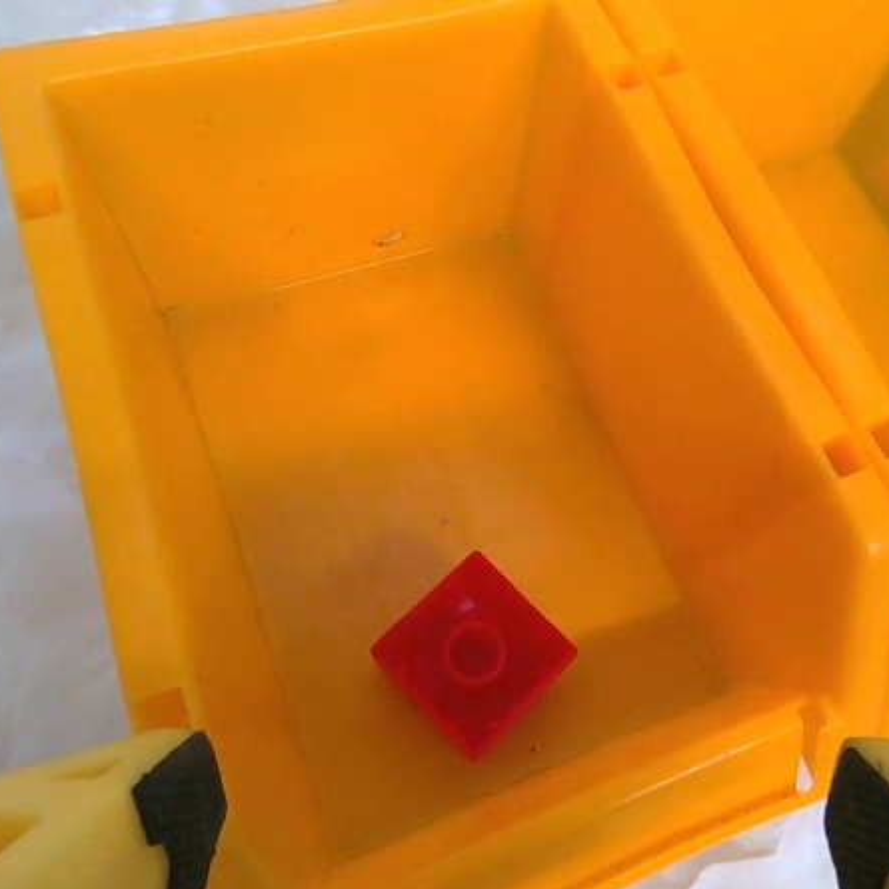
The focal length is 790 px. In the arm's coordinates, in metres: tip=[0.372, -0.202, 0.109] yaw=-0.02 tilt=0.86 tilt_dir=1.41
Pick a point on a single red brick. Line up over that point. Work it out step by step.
Single red brick: at (474, 652)
Spot straight below the gripper: (453, 792)
Error right in the picture: about 0.002 m
Error up in the picture: about 0.028 m
Picture right, in the arm's axes = (cos(yaw), sin(yaw)) = (cos(-0.02), sin(-0.02)) = (1.000, -0.020)
Picture up, in the arm's axes = (-sin(yaw), cos(yaw)) = (0.020, 1.000)
Move = error right * picture right + error up * picture up = 0.002 * (1.000, -0.020) + 0.028 * (0.020, 1.000) = (0.003, 0.028) m
Target = tip + move = (0.372, -0.202) + (0.003, 0.028) = (0.375, -0.174) m
Distance to move = sqrt(0.003^2 + 0.028^2) = 0.028 m
Lined up already (within 0.02 m)? 0.028 >= 0.02, so no
